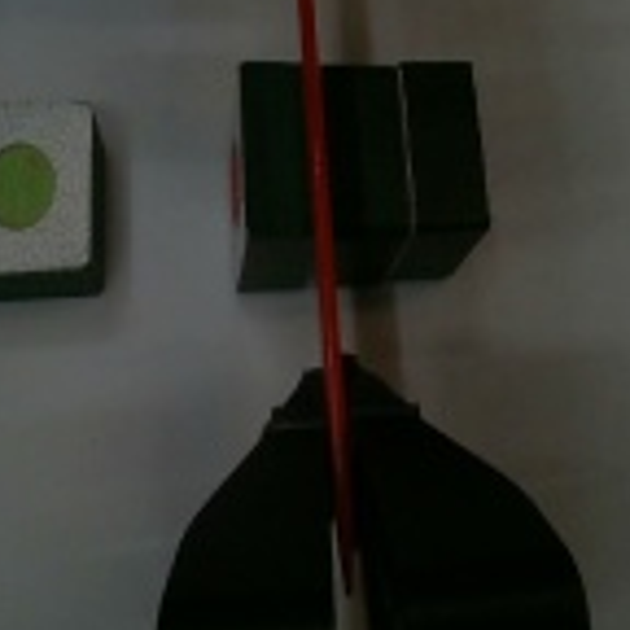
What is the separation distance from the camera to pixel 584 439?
7.73 inches

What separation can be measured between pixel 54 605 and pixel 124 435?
0.037m

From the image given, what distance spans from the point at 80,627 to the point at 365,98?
4.88 inches

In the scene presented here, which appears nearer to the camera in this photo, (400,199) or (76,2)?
(400,199)

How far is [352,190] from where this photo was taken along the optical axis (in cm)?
15.5

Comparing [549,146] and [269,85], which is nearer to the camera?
[269,85]

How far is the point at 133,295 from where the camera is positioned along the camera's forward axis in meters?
0.190

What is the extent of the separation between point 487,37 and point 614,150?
1.91 inches

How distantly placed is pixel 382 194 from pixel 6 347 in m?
0.108

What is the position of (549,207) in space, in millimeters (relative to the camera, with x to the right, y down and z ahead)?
(72, -25, 207)

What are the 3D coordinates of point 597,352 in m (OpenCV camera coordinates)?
(0.084, 0.008, 0.201)

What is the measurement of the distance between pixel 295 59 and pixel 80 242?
0.079m

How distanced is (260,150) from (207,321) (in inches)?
1.99

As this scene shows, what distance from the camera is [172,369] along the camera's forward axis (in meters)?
0.188

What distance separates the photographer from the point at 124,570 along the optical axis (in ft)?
0.584

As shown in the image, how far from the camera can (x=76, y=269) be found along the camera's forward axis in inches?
6.59

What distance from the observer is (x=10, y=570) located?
176 millimetres

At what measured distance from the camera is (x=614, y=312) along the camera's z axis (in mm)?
204

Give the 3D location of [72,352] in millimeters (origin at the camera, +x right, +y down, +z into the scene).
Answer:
(-67, 8, 186)

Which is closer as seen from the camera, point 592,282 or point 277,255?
point 277,255

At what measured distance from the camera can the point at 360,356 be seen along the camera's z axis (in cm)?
19.3
